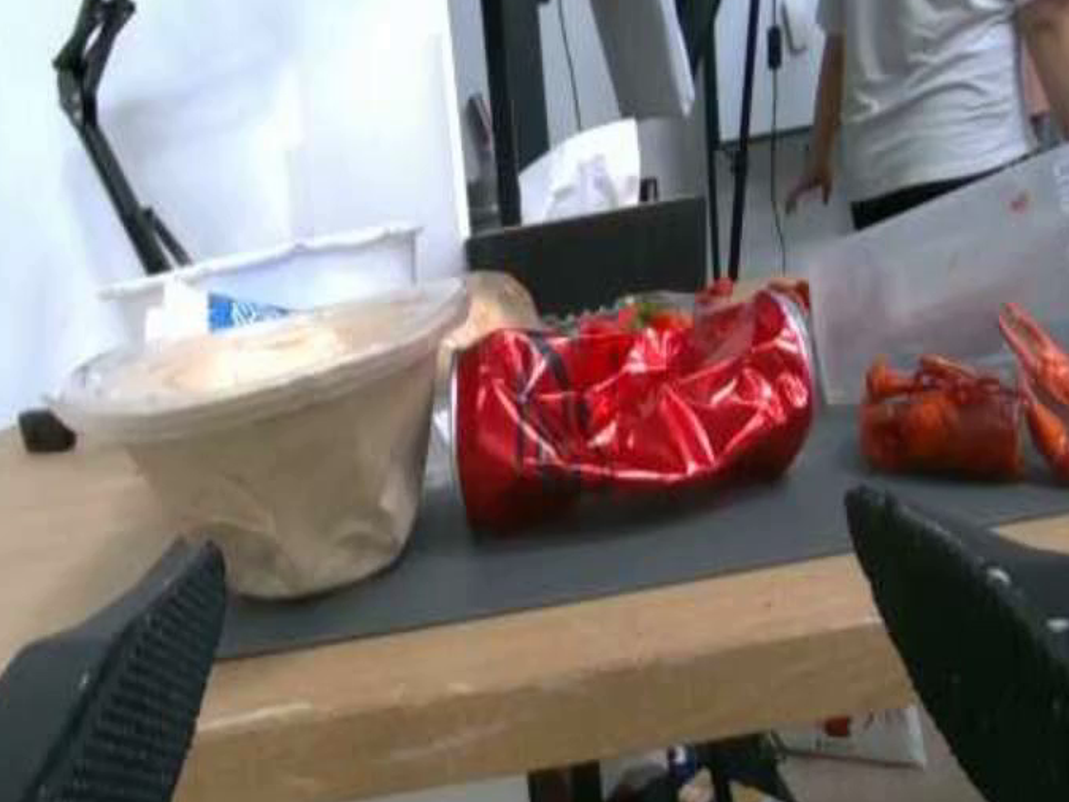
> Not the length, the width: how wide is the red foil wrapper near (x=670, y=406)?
6.3cm.
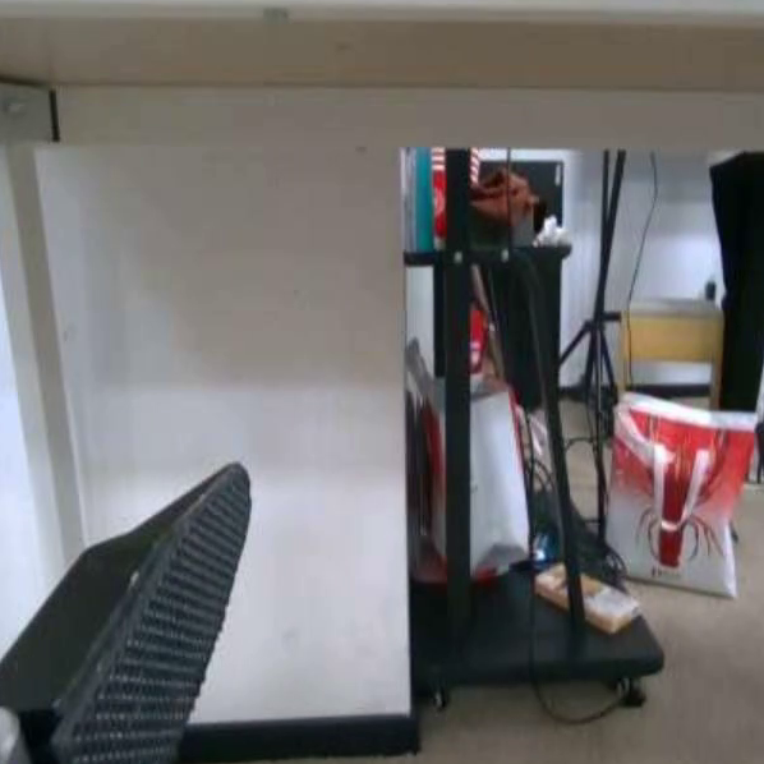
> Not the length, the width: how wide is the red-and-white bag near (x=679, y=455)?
26.0cm.
